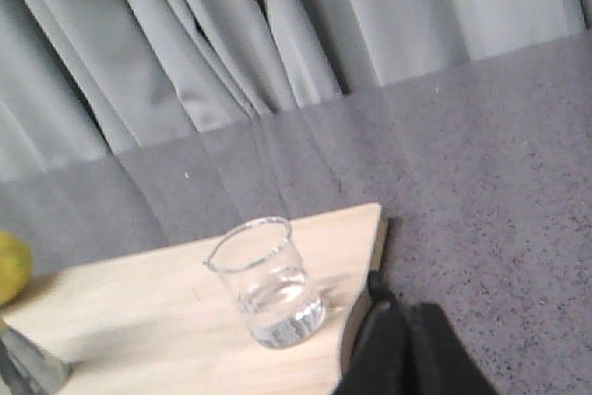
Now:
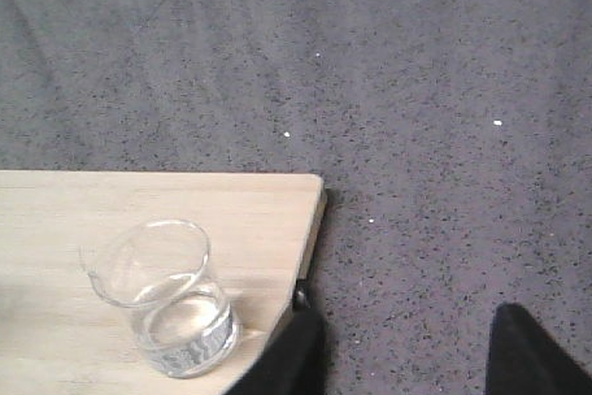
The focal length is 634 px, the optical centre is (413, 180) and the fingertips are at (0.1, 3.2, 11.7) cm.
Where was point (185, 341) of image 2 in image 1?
[287, 314]
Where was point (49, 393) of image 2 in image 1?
[180, 378]
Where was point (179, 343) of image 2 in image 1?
[284, 317]
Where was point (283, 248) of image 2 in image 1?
[355, 252]
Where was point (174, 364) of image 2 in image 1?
[281, 339]
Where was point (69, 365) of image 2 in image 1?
[193, 359]
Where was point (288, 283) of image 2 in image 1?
[363, 273]
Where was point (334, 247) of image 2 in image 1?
[398, 252]
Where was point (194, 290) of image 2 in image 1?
[289, 280]
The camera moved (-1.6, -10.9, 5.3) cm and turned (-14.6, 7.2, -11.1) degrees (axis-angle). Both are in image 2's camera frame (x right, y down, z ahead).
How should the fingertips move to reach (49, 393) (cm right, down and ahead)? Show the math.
In image 1: (180, 378)
Lens distortion: small
Without the rotation = (180, 378) rotated by (14.6, -7.2, 11.1) degrees = (76, 161)
Parallax in y = 161 - 393 = -232 px
Pixels from centre = 161 - 180 = -19 px
Depth = (focal length · move down - pixels from centre · move ahead) / parallax = (634 · (-10.9) - (-19) · 5.3) / (-232) = (-6910.6 - (-100.7)) / (-232) = -6809.9 / (-232) = 29.4 cm
Right of the camera ≈ -16.7 cm
Down from the camera ≈ 9.8 cm
From the fingertips = (right, down, depth) - fingertips = (-16.7, 9.8, 29.4) - (0.1, 3.2, 11.7) = (-16.8, 6.6, 17.7) cm
Would the fingertips close on that exact spot? no
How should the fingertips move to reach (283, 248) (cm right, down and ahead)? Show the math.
In image 1: (355, 252)
Lens distortion: small
Without the rotation = (355, 252) rotated by (14.6, -7.2, 11.1) degrees = (275, 69)
Parallax in y = 69 - 248 = -179 px
Pixels from centre = 69 - 180 = -111 px
Depth = (focal length · move down - pixels from centre · move ahead) / parallax = (634 · (-10.9) - (-111) · 5.3) / (-179) = (-6910.6 - (-588.3)) / (-179) = -6322.3 / (-179) = 35.3 cm
Right of the camera = (x - centre x) · depth / focal length = (283 - 413) · 35.3 / 634 = -7.2 cm
Down from the camera = (y - centre y) · depth / focal length = (248 - 180) · 35.3 / 634 = 3.8 cm
From the fingertips = (right, down, depth) - fingertips = (-7.2, 3.8, 35.3) - (0.1, 3.2, 11.7) = (-7.3, 0.6, 23.6) cm
Would the fingertips close on that exact spot? no
